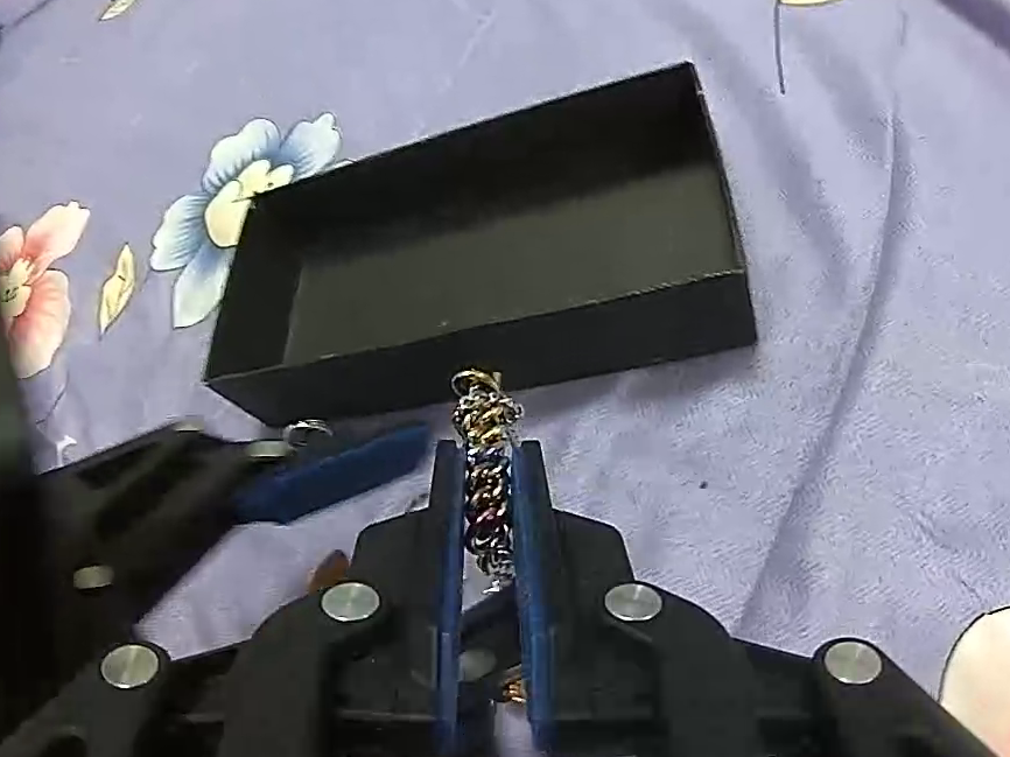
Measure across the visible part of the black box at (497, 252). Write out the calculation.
Real span ≈ 20.3 cm
Edge pixels: (218, 316), (730, 200)
Span in the image = √((730 − 218)² + (316 − 200)²) = 525 px
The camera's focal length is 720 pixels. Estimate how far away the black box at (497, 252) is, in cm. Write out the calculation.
Distance = focal length × real span / span in the image = 720 × 20.3 / 525 = 27.8 cm
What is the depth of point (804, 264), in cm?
22.1
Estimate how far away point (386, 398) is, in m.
0.254
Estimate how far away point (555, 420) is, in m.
0.233
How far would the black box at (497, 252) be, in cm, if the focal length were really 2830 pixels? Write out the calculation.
Distance = focal length × real span / span in the image = 2830 × 20.3 / 525 = 109.4 cm
